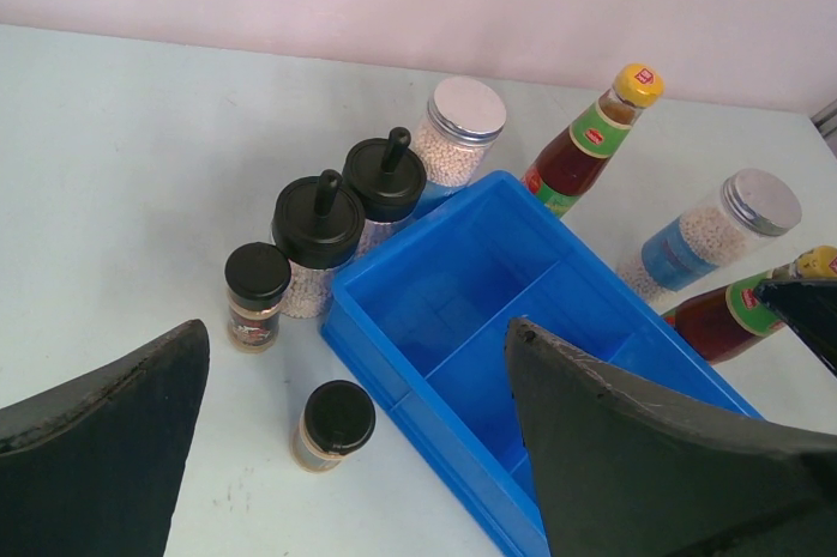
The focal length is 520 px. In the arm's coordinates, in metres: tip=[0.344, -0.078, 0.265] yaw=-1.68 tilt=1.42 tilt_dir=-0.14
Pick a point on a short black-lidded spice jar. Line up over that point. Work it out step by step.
Short black-lidded spice jar: at (335, 422)
Spot straight below the gripper: (282, 475)
Error right in the picture: about 0.020 m
Error up in the picture: about 0.013 m
Picture right, in the arm's axes = (cos(yaw), sin(yaw)) = (cos(-1.68), sin(-1.68)) = (-0.109, -0.994)
Picture up, in the arm's axes = (-sin(yaw), cos(yaw)) = (0.994, -0.109)
Move = error right * picture right + error up * picture up = 0.020 * (-0.109, -0.994) + 0.013 * (0.994, -0.109) = (0.011, -0.021) m
Goal = tip + move = (0.344, -0.078) + (0.011, -0.021) = (0.355, -0.099) m
Length of the move = sqrt(0.011^2 + (-0.021)^2) = 0.024 m
Already lined up (within 0.02 m)? 0.024 >= 0.02, so no
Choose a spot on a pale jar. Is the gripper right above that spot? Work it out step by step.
Pale jar: at (462, 126)
Spot straight below the gripper: (282, 475)
Error right in the picture: about 0.098 m
Error up in the picture: about 0.209 m
Picture right, in the arm's axes = (cos(yaw), sin(yaw)) = (cos(-1.68), sin(-1.68)) = (-0.109, -0.994)
Picture up, in the arm's axes = (-sin(yaw), cos(yaw)) = (0.994, -0.109)
Move = error right * picture right + error up * picture up = 0.098 * (-0.109, -0.994) + 0.209 * (0.994, -0.109) = (0.197, -0.120) m
Goal = tip + move = (0.344, -0.078) + (0.197, -0.120) = (0.541, -0.198) m
Length of the move = sqrt(0.197^2 + (-0.120)^2) = 0.231 m
Lined up (within 0.02 m)? 0.231 >= 0.02, so no
